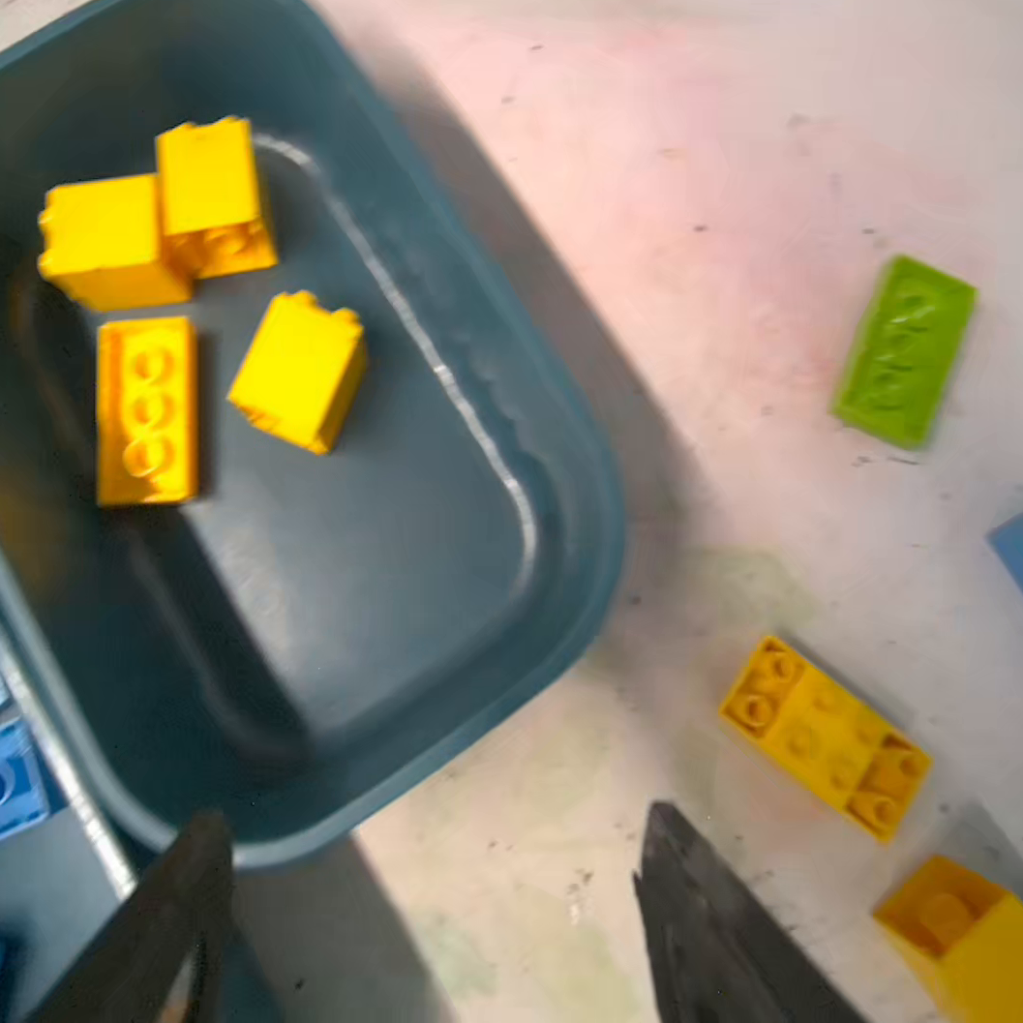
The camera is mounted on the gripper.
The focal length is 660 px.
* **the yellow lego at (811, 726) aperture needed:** 0.032 metres
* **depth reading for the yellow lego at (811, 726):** 0.218 metres
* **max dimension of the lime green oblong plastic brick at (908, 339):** 0.069 metres
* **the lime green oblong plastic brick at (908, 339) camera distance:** 0.251 metres
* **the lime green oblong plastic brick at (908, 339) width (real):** 0.038 metres
